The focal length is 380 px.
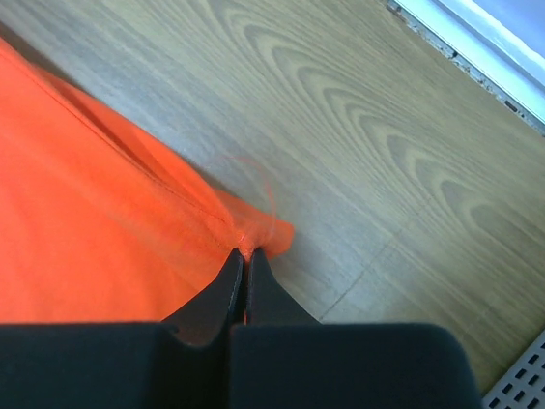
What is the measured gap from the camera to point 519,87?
24.4 centimetres

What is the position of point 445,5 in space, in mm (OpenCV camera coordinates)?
(108, -124, 239)

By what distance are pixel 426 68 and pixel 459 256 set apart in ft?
0.373

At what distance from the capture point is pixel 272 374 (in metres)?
0.032

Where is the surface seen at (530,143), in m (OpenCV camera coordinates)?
(0.153, -0.036, 0.229)

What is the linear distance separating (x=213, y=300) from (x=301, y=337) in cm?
6.4

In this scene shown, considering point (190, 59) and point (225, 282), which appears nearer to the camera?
point (225, 282)

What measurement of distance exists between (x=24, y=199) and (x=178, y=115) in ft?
0.341

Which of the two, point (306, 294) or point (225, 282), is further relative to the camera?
point (306, 294)

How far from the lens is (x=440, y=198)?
0.746ft

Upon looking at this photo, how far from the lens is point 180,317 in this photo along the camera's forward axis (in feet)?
0.273

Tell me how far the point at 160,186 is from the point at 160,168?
12mm

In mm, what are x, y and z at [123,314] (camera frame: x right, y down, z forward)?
(-87, 64, 219)

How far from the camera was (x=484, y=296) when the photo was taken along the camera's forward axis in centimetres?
22.5

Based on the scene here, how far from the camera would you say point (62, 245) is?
0.724 feet

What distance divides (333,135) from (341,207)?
0.140 feet

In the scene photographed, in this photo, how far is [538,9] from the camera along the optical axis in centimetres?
21.7

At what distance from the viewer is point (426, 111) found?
229mm

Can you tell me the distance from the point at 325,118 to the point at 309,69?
31mm

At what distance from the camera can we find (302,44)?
0.230 metres
